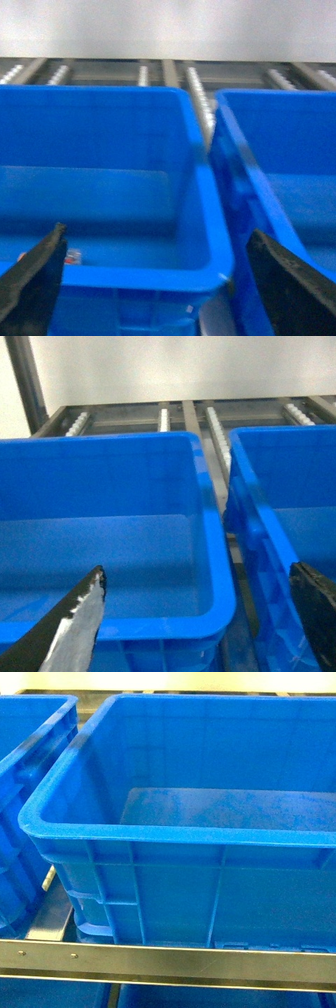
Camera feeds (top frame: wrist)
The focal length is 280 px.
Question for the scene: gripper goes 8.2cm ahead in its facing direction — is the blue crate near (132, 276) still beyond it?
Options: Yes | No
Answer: No
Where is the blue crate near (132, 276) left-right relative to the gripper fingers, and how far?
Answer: 0.8cm to the left
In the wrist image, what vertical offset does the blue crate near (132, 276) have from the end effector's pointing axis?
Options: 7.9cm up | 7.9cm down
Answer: 7.9cm down
